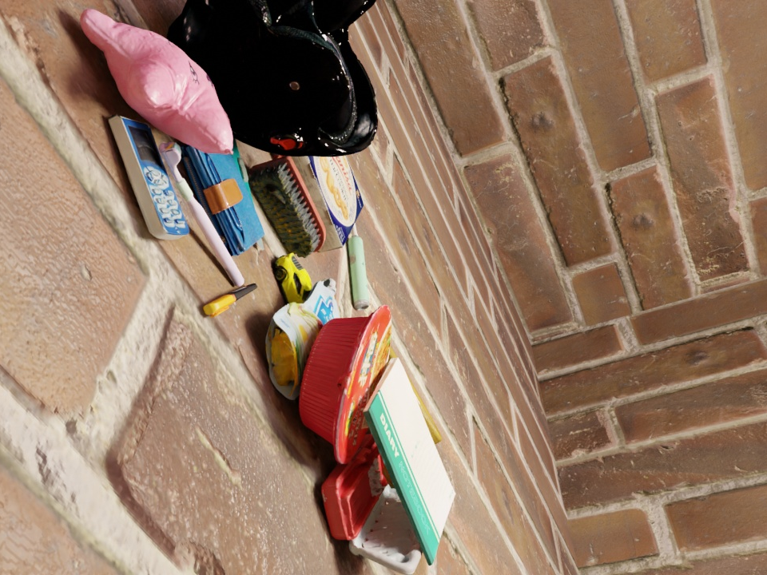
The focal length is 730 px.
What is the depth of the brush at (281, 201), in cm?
98.9
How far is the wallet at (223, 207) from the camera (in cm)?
83.6
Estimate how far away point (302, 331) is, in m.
0.880
